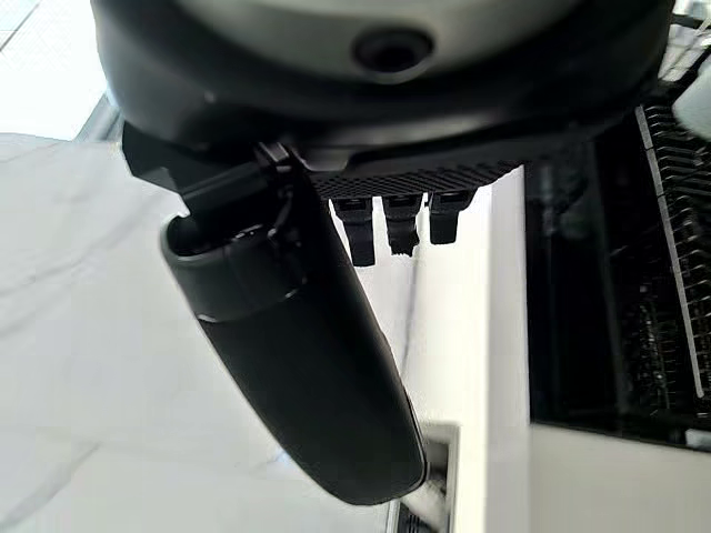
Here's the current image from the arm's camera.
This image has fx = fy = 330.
How far from the camera would you say the surface at (186, 153) is?
(A) 3.7 centimeters (B) 5.4 centimeters (C) 8.0 centimeters
(B) 5.4 centimeters
Say the depth of the surface at (359, 333).
(A) 3.4 centimeters (B) 6.7 centimeters
(B) 6.7 centimeters
Tell me how much more distant the surface at (398, 449) is than the surface at (400, 91).
(A) 1.5 centimeters (B) 3.0 centimeters
(B) 3.0 centimeters
I want to know how far the surface at (267, 308) is from the camera.
(A) 5.9 centimeters (B) 11.1 centimeters (C) 39.7 centimeters (D) 21.0 centimeters
(A) 5.9 centimeters
the surface at (462, 50) further from lens than the surface at (458, 430)
(A) No (B) Yes
(A) No
In three-dimensional space, how far apart are the surface at (398, 449) and the surface at (458, 430)?
(A) 32.1 centimeters (B) 48.4 centimeters
(A) 32.1 centimeters
